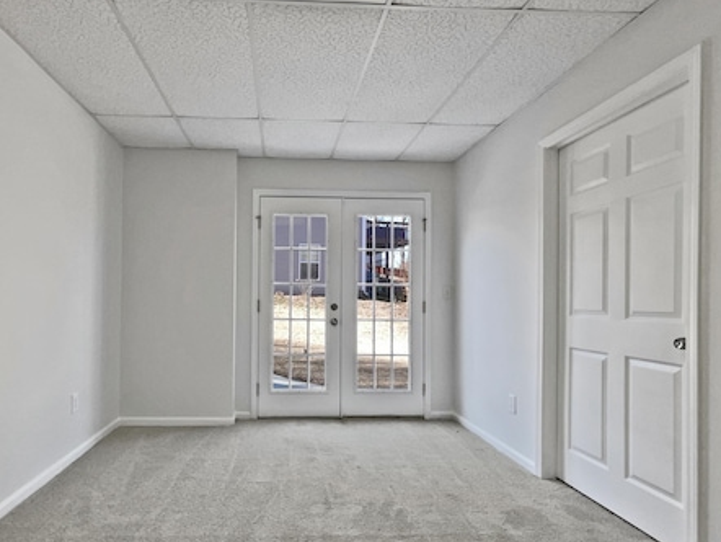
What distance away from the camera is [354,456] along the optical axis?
3699 millimetres

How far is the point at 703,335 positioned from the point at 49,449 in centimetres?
332

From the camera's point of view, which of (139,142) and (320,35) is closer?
(320,35)

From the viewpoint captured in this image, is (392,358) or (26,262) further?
(392,358)

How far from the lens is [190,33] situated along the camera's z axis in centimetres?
258

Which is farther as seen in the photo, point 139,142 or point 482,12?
point 139,142

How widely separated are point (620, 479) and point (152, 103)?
3.48 meters

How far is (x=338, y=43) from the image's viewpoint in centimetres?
276

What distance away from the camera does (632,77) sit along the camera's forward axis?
8.79ft

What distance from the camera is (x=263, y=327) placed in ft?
15.7

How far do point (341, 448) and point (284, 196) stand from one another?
226 cm

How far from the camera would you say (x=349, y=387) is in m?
4.91

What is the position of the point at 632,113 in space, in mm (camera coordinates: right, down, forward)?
(1287, -750, 2804)

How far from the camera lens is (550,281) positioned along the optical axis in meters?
3.45

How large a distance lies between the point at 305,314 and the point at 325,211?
0.95 meters

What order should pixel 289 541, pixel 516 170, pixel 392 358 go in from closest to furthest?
pixel 289 541
pixel 516 170
pixel 392 358

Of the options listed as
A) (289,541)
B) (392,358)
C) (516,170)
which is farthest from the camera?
(392,358)

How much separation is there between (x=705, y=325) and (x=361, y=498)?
5.86ft

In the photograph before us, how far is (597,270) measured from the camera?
308cm

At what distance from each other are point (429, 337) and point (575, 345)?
187 centimetres

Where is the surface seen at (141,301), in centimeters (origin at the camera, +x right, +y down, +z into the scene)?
(-187, 26, 440)

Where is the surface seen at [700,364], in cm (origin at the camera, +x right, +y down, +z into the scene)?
(127, 36, 219)

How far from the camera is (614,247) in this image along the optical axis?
2.94 metres
